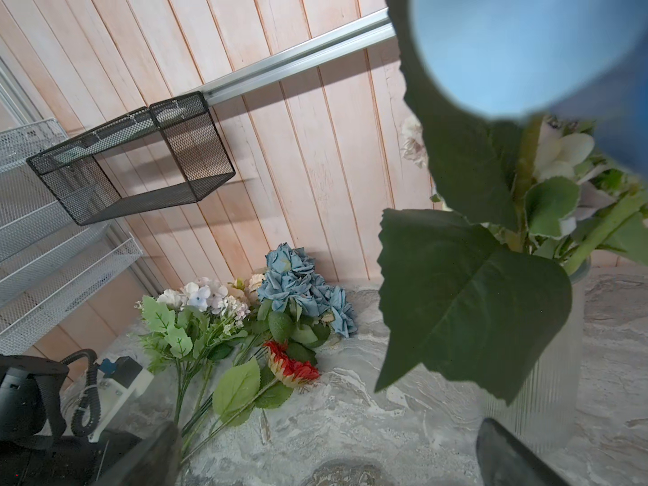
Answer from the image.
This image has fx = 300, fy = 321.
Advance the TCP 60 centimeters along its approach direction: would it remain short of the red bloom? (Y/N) N
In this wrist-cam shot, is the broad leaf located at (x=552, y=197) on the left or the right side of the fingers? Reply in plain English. Going by the photo, right.
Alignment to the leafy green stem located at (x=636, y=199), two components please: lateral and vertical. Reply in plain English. About 14.7 centimeters to the right and 5.0 centimeters up.
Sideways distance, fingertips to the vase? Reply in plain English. 20.1 centimeters to the right, roughly.
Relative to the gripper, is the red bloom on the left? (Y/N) Y
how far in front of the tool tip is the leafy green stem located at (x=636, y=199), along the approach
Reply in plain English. Roughly 7.5 centimeters.
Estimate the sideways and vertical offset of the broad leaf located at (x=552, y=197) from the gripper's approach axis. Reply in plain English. Aligning the claw with the broad leaf located at (x=552, y=197) in the gripper's own frame takes 11.2 centimeters to the right and 4.9 centimeters up.
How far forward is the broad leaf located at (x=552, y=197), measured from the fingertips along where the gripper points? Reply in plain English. Around 8.1 centimeters forward.
